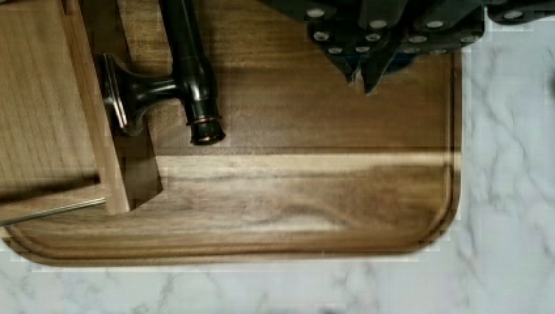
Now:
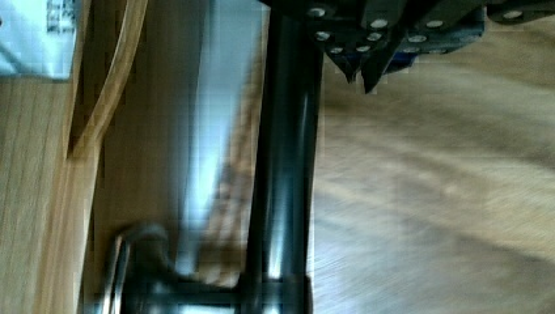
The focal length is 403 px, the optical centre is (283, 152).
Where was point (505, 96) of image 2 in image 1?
out of view
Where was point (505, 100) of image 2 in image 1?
out of view
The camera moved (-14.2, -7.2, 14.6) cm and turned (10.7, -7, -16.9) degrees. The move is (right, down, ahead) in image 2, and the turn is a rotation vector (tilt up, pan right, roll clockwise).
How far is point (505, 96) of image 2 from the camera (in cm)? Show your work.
In image 1: out of view, so can't triangulate
Depth by eye ≈ 21.5 cm
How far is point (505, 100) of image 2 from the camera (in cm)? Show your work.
In image 1: out of view, so can't triangulate
Depth by eye ≈ 21.5 cm
